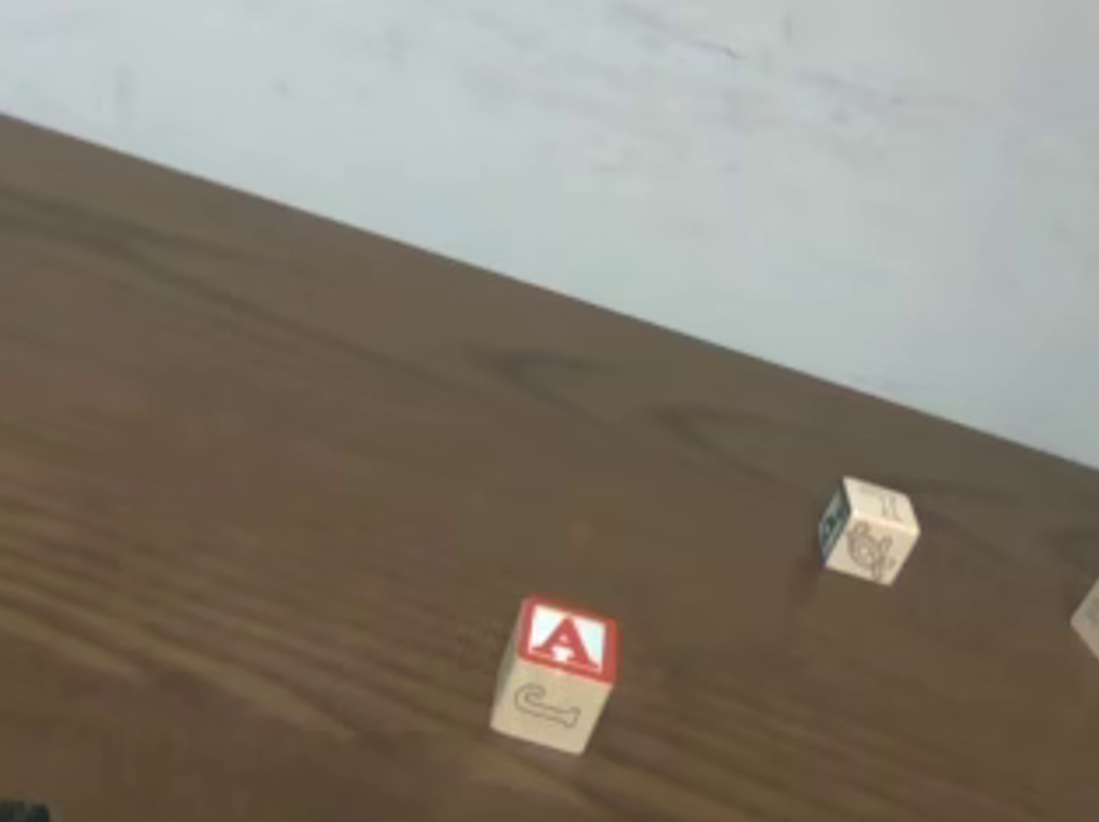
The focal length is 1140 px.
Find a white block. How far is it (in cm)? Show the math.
Position in the image: (866, 533)
Opposite edges: (822, 516), (912, 546)
Apparent span = √((912 − 822)² + (546 − 516)²) = 95 px
Physical span ≈ 3.8 cm
Distance from the camera = focal length × physical span ÷ apparent span = 1140 × 3.8 ÷ 95 = 45.6 cm
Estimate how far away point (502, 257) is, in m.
0.64
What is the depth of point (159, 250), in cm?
52.1
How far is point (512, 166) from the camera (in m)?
0.62
